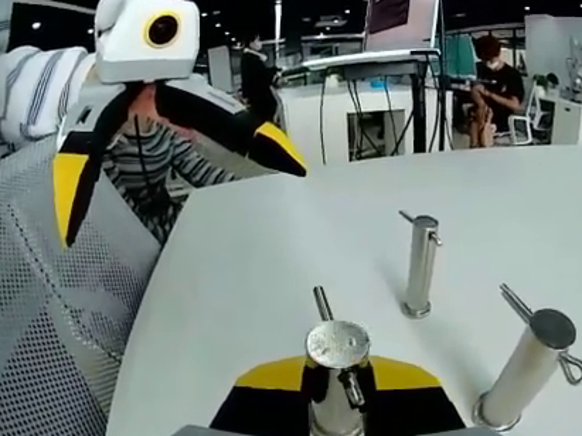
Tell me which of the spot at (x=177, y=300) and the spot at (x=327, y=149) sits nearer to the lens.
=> spot at (x=177, y=300)
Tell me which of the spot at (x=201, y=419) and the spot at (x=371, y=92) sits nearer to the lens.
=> spot at (x=201, y=419)
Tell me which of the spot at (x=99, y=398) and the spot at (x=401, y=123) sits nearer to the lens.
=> spot at (x=99, y=398)
